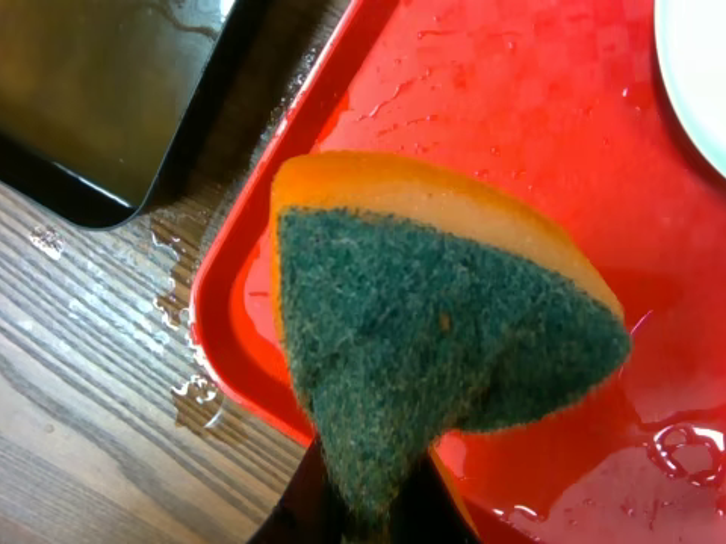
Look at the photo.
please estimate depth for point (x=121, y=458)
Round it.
0.26 m
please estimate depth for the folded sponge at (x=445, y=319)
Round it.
0.07 m
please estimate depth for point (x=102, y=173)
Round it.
0.23 m
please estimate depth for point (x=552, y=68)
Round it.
0.20 m
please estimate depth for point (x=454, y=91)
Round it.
0.21 m
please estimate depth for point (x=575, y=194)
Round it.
0.21 m
